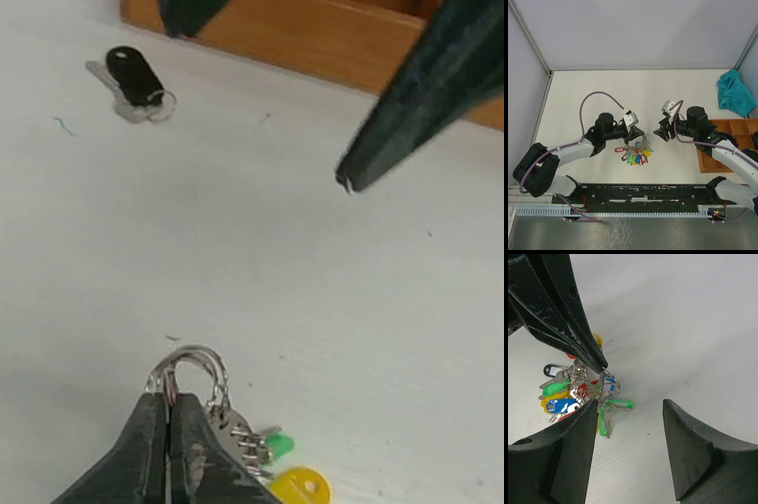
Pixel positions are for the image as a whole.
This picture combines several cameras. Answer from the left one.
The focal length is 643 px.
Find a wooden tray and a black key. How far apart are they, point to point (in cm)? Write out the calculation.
Wooden tray: pixel (368, 18), depth ≈ 32.8 cm
Black key: pixel (133, 77), depth ≈ 35.4 cm
Offset in the image plane ≈ 12.5 cm
Depth offset = 35.4 − 32.8 = 2.6 cm
Total distance = √(offset in the image plane² + depth offset²) = √(12.5² + 2.6²) = 12.8 cm
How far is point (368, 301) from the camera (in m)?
0.308
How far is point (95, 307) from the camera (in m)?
0.297
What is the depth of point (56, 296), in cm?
29.8
